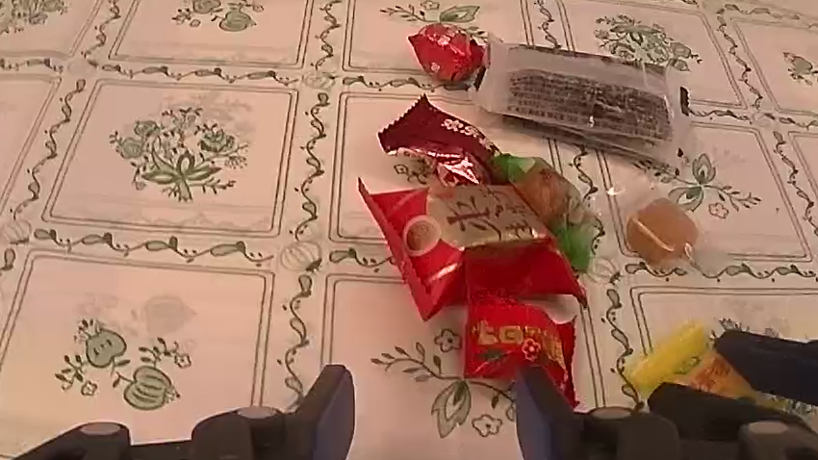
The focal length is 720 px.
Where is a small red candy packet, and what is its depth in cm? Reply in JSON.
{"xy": [448, 52], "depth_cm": 28.0}
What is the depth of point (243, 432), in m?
0.093
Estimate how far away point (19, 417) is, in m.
0.178
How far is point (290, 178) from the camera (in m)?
0.251
